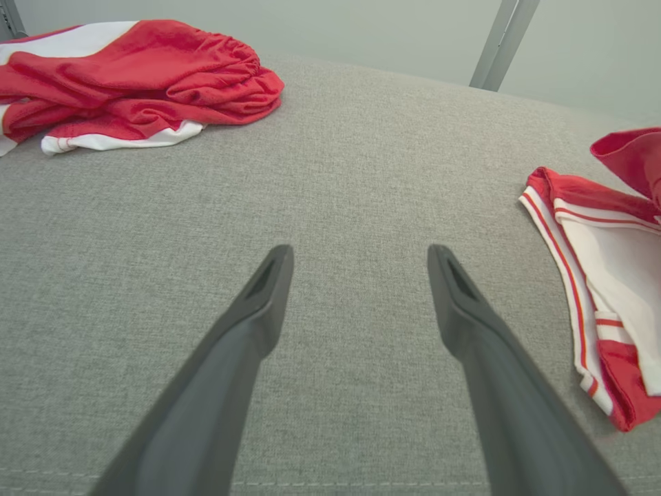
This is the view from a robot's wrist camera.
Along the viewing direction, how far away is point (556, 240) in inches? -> 9.1
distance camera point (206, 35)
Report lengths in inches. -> 10.9
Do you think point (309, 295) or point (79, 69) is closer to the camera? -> point (309, 295)
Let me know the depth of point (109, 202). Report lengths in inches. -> 8.4
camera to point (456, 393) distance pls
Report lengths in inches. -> 6.8
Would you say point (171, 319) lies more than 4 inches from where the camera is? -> Yes.
